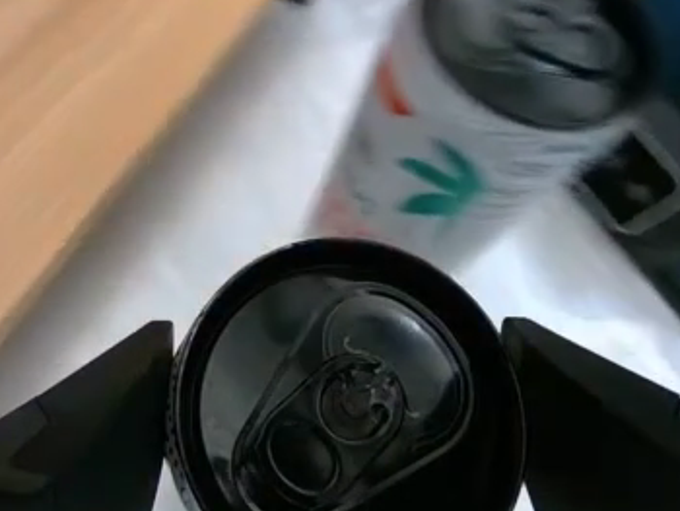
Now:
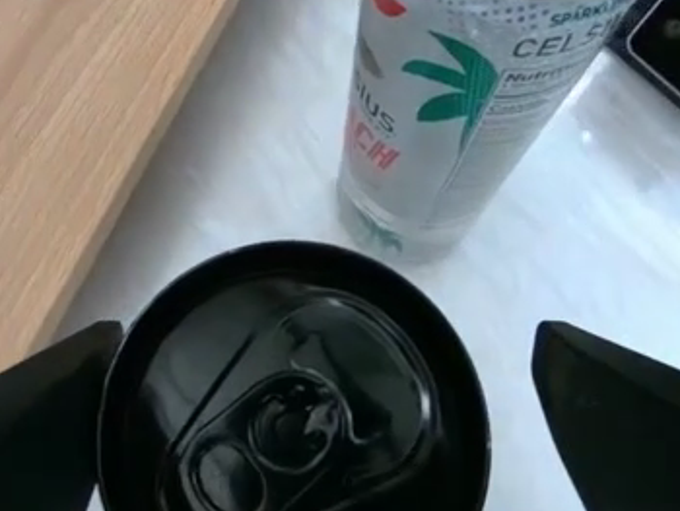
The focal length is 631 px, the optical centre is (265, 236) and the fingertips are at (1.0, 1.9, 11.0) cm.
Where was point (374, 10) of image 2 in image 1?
[378, 105]
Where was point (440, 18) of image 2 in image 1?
[444, 128]
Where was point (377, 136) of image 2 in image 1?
[355, 216]
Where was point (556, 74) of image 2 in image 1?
[532, 193]
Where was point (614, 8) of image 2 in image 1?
[596, 150]
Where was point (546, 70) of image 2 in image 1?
[525, 189]
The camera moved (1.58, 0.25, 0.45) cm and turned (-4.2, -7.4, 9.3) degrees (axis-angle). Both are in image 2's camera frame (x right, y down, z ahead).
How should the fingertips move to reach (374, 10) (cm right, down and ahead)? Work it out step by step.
Same point in image 1: (378, 105)
Lens distortion: small
Without the rotation = (378, 105) rotated by (4.2, 7.4, -9.3) degrees = (439, 27)
Shift in x = 439 - 374 = 65 px
Pixels from centre = 439 - 265 = 174 px
Depth = (focal length * move right - pixels from centre * move ahead) / shift = (631 * 1.58 - 174 * 0.45) / 65 = (996.98 - 78.3) / 65 = 918.68 / 65 = 14.1 cm
Right of the camera = (x - centre x) * depth / focal length = (374 - 265) * 14.1 / 631 = 2.4 cm
Down from the camera = (y - centre y) * depth / focal length = (10 - 236) * 14.1 / 631 = -5.1 cm
From the fingertips = (right, down, depth) - fingertips = (2.4, -5.1, 14.1) - (1.0, 1.9, 11.0) = (1.4, -7.0, 3.1) cm
If I closed now, would that point be between the fingertips? no
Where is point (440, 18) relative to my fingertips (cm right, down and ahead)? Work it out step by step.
Same point in image 1: (444, 128)
Lens distortion: small
Without the rotation = (444, 128) rotated by (4.2, 7.4, -9.3) degrees = (514, 37)
Shift in x = 514 - 440 = 74 px
Pixels from centre = 514 - 265 = 249 px
Depth = (focal length * move right - pixels from centre * move ahead) / shift = (631 * 1.58 - 249 * 0.45) / 74 = (996.98 - 112.05) / 74 = 884.93 / 74 = 12.0 cm
Right of the camera = (x - centre x) * depth / focal length = (440 - 265) * 12.0 / 631 = 3.3 cm
Down from the camera = (y - centre y) * depth / focal length = (18 - 236) * 12.0 / 631 = -4.1 cm
From the fingertips = (right, down, depth) - fingertips = (3.3, -4.1, 12.0) - (1.0, 1.9, 11.0) = (2.3, -6.0, 1.0) cm
If I closed now, would that point be between the fingertips? no
